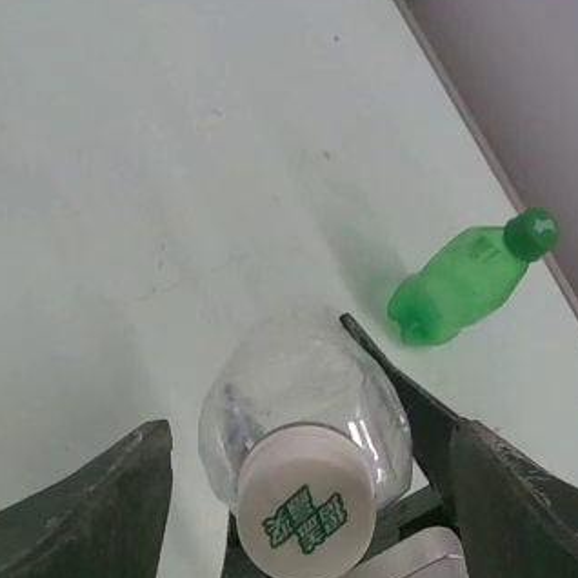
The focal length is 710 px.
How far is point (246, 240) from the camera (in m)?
0.55
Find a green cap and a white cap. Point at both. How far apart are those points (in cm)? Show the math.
Green cap: at (533, 233), depth ≈ 45.0 cm
White cap: at (306, 515), depth ≈ 15.4 cm
Offset across the image ≈ 17.9 cm
Depth offset = 45.0 - 15.4 = 29.6 cm
Distance = √(offset across the image² + depth offset²) = √(17.9² + 29.6²) = 34.6 cm
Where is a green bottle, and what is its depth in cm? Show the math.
Position in the image: (468, 280)
Edge pixels: (449, 243), (498, 304)
Apparent size = √((498 - 449)² + (304 - 243)²) = 78 px
Actual size ≈ 5.6 cm
Distance from the camera = focal length × actual size / apparent size = 710 × 5.6 / 78 = 51.0 cm
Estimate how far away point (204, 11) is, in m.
0.61
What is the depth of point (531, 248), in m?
0.46
